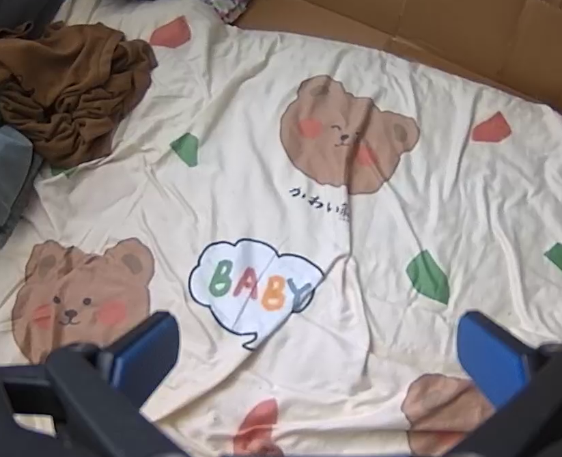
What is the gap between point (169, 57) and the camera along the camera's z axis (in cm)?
77.2

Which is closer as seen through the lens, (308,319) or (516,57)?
(308,319)

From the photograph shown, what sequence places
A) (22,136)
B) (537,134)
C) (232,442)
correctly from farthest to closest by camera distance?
1. (537,134)
2. (22,136)
3. (232,442)

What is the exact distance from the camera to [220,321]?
58.7 cm

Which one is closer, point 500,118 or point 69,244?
point 69,244

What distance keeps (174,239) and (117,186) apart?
4.68 inches

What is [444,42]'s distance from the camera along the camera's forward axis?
822 millimetres

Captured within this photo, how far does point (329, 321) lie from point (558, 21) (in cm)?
56.7

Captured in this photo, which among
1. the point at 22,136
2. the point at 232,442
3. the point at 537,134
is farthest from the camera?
the point at 537,134

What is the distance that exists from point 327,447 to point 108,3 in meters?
0.772

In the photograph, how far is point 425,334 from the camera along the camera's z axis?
0.584m

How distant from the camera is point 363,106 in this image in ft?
2.473

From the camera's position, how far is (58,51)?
2.206ft

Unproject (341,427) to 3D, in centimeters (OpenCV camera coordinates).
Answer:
(6.3, 21.9, 52.3)

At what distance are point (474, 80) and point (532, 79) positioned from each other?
10.7 centimetres

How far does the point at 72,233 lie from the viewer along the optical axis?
63.7 cm

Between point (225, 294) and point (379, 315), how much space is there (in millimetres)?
186

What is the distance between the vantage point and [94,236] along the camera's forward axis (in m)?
0.639

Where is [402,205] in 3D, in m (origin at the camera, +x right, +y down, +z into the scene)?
(0.164, -0.030, 0.671)

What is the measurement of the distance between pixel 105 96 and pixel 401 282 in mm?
488

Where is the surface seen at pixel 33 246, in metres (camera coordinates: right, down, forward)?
(-0.332, 0.029, 0.621)

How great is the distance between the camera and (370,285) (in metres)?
0.615

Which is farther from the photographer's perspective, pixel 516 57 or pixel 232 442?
pixel 516 57
